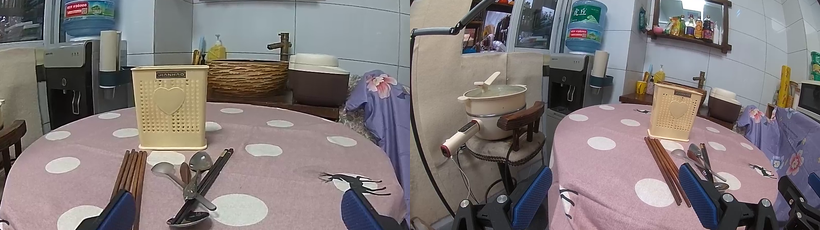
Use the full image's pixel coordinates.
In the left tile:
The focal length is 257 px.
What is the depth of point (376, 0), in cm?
113.1
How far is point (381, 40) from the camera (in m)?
1.180
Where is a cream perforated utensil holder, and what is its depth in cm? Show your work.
Position in the image: (170, 107)
Edge pixels: (136, 107), (206, 107)
Size in pixels = 206 - 136 = 70 px
True size ≈ 13.1 cm
Depth = focal length · true size / size in pixels = 257 · 13.1 / 70 = 48.1 cm
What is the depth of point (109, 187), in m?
0.322
